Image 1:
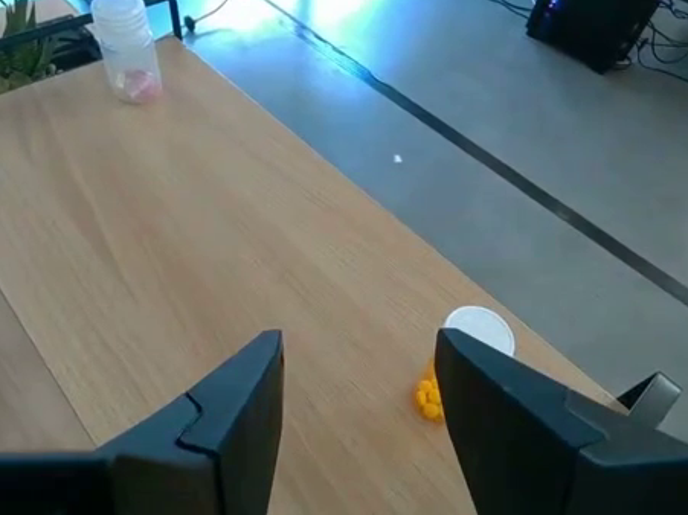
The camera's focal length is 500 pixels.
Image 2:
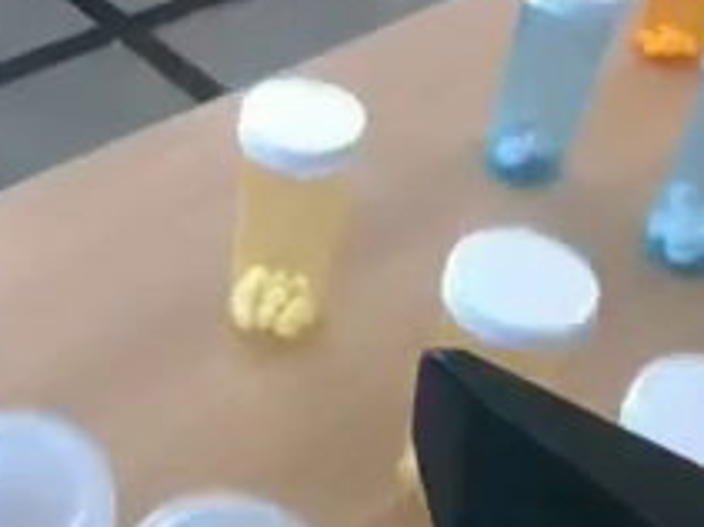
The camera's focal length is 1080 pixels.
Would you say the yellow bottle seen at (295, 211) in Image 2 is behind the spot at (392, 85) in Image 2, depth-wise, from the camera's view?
Nope.
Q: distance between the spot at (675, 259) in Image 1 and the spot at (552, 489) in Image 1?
~188.7 centimetres.
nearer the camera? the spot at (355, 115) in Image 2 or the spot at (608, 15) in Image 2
The spot at (355, 115) in Image 2.
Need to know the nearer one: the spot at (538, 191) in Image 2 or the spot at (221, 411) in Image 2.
The spot at (221, 411) in Image 2.
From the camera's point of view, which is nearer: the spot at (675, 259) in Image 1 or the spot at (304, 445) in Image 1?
The spot at (304, 445) in Image 1.
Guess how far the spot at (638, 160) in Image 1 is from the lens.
~193.3 centimetres.
